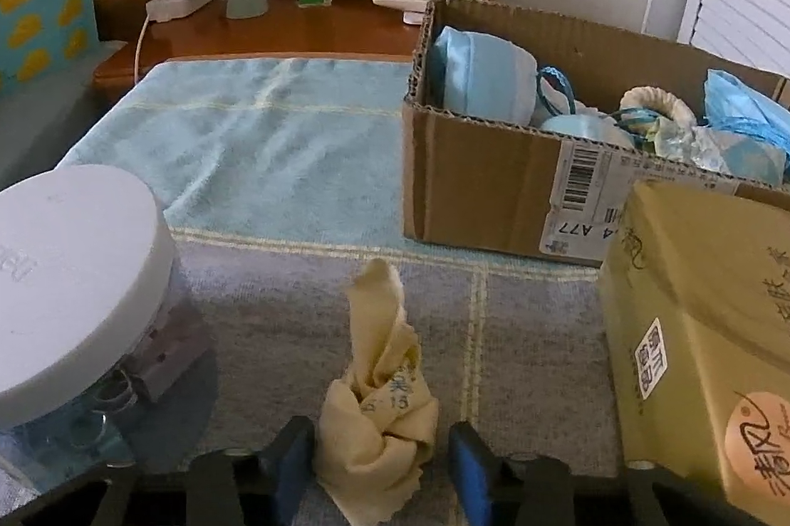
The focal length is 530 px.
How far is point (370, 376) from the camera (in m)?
0.157
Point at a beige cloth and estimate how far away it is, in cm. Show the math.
Location: (378, 413)
Opposite edges: (328, 391), (438, 406)
Apparent size = √((438 - 328)² + (406 - 391)²) = 111 px
Physical size ≈ 3.3 cm
Depth = focal length × physical size / apparent size = 530 × 3.3 / 111 = 15.8 cm
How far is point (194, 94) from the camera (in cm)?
33.8
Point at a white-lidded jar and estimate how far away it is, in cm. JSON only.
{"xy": [22, 310], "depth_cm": 11.6}
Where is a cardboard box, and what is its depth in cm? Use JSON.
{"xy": [481, 185], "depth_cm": 19.8}
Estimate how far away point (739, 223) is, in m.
0.151
